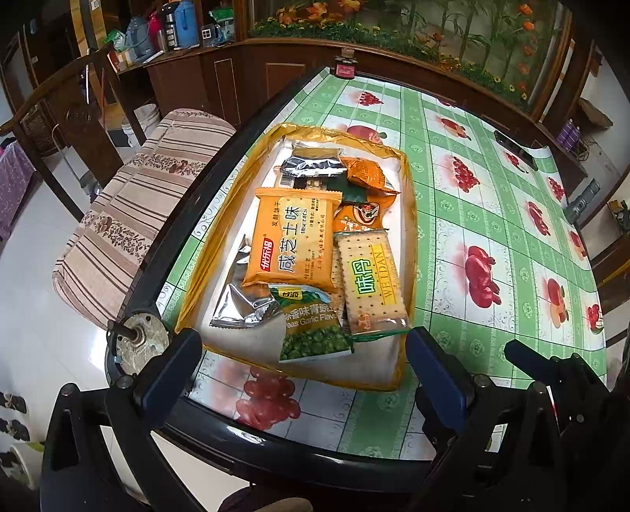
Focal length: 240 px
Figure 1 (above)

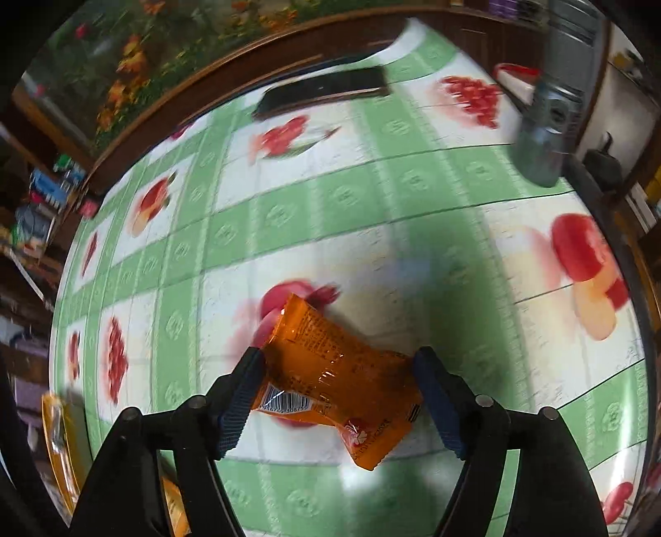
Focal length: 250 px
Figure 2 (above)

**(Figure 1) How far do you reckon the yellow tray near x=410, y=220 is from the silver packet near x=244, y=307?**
Straight line: 192 mm.

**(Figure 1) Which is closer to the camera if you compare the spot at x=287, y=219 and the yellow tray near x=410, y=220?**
Looks like the spot at x=287, y=219.

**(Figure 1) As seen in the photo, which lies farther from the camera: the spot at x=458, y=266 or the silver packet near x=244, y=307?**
The spot at x=458, y=266 is deeper.

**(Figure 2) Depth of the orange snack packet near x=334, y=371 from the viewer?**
Maybe 111 mm.

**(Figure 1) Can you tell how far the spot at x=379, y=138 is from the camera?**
Estimated at 367 mm.

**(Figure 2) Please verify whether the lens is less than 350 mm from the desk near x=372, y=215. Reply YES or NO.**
YES

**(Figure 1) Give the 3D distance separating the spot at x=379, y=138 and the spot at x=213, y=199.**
Best guess: 291 mm.

